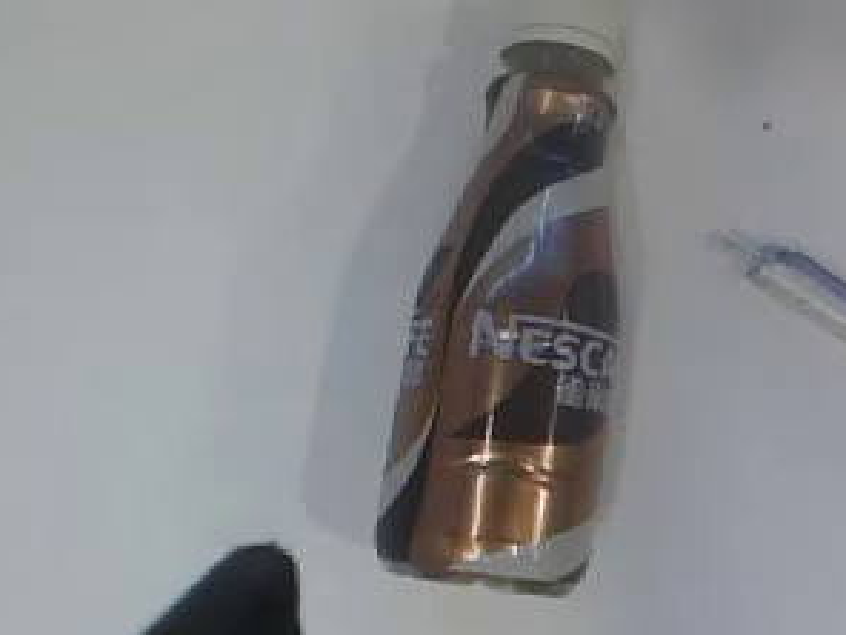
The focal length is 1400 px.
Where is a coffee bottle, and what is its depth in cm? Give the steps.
Location: (518, 361)
Endpoints: (476, 578), (566, 42)
Apparent size = √((566 − 476)² + (578 − 42)²) = 544 px
True size ≈ 14.5 cm
Distance = focal length × true size / apparent size = 1400 × 14.5 / 544 = 37.3 cm
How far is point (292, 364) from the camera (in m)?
0.40
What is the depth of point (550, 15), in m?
0.40
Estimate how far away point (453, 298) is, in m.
0.36
